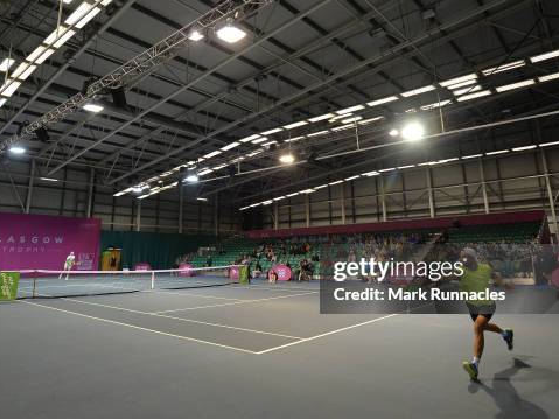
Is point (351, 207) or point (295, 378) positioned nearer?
point (295, 378)

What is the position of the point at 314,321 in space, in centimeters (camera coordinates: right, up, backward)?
(81, -267, -813)

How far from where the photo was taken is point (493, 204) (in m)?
26.4

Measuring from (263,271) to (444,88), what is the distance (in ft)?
54.3

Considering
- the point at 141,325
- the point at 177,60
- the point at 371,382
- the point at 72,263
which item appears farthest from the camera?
the point at 72,263

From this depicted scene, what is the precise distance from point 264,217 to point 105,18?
1163 inches

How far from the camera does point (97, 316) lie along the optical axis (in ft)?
27.1

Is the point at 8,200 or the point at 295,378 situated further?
the point at 8,200

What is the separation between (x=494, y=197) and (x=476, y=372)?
26.0 metres

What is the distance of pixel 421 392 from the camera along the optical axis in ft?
12.6

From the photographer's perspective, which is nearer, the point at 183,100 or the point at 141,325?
the point at 141,325

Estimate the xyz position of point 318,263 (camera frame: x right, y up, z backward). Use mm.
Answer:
(2673, -3844, -24389)

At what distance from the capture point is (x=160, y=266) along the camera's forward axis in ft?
104

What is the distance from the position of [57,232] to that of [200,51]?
19.7 metres

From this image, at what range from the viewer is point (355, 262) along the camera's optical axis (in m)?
20.8

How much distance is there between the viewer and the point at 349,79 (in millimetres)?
15968

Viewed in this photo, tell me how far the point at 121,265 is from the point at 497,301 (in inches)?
1069

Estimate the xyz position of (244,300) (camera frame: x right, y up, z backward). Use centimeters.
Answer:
(-128, -324, -1192)

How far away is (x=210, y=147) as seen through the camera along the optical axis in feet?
80.1

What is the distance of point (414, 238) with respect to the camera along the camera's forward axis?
24.6m

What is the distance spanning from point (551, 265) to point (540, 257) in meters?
0.66

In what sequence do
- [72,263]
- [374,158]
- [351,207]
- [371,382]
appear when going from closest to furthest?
[371,382], [72,263], [374,158], [351,207]

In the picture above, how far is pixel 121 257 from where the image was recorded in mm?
28767
